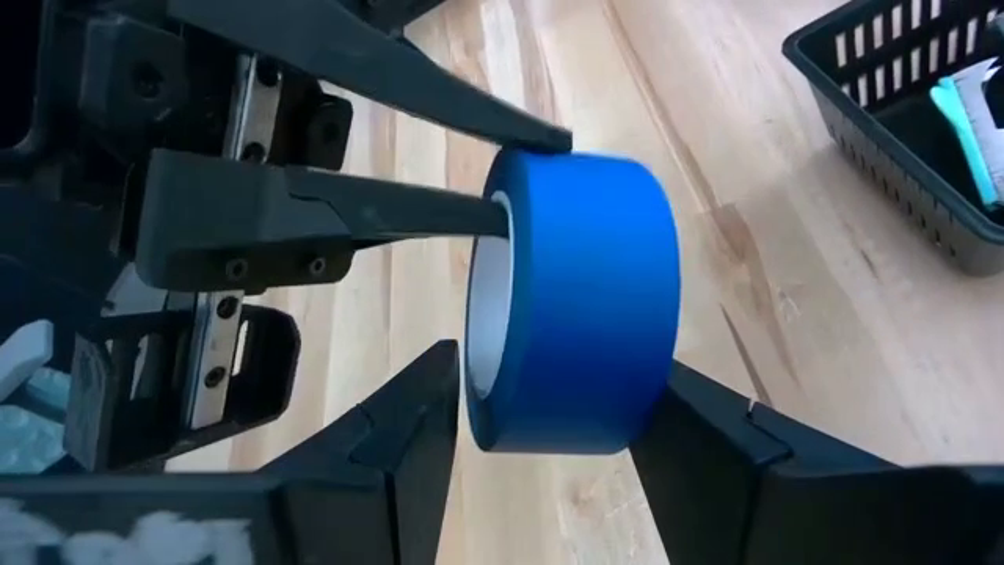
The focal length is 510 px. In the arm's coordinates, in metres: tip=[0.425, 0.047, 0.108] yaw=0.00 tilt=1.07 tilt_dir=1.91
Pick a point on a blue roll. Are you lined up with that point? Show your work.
Blue roll: pixel (573, 297)
Going straight down, the gripper lands at: (549, 366)
Error right in the image ≈ 0.019 m
Error up in the image ≈ -0.006 m (as if seen from straight overhead; perspective puts the point's pixel above the landing spot)
Image right, in the arm's axes = (cos(yaw), sin(yaw)) = (cos(0.00), sin(0.00)) = (1.000, 0.000)
Image up, in the arm's axes = (-sin(yaw), cos(yaw)) = (0.000, 1.000)
Move = error right × image right + error up × image up = 0.019 × (1.000, 0.000) + (-0.006) × (0.000, 1.000) = (0.019, -0.006) m
Goal = tip + move = (0.425, 0.047) + (0.019, -0.006) = (0.444, 0.041) m
Distance to move = √(0.019² + (-0.006)²) = 0.01992 m
Lined up (within 0.02 m)? 0.01992 < 0.02, so yes
